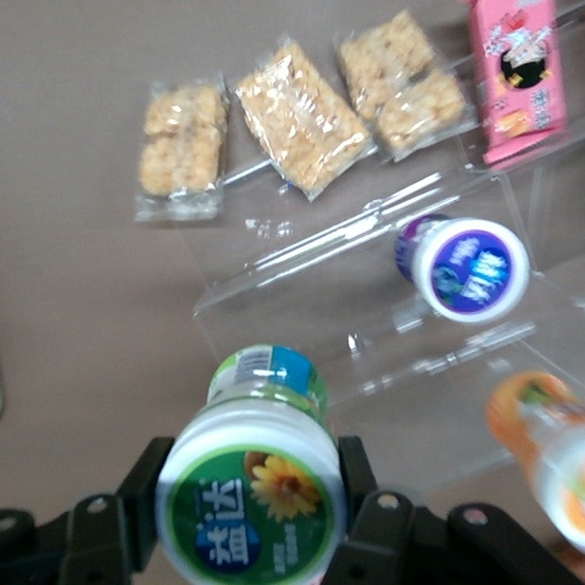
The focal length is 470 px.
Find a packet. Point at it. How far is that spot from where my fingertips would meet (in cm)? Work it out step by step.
Where the fingertips would meet: at (259, 454), depth ≈ 15.5 cm
Packet: at (312, 137), depth ≈ 35.8 cm
Ahead = object depth - fingertip depth = 35.8 - 15.5 = 20.3 cm
Right of the fingertips ≈ 2.7 cm
Down from the fingertips ≈ -17.2 cm
Straight-line distance = √(ahead² + right² + down²) = √(20.3² + 2.7² + (-17.2)²) = 26.7 cm
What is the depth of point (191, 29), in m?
0.384
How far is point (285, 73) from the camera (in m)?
0.361
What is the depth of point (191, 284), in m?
0.428
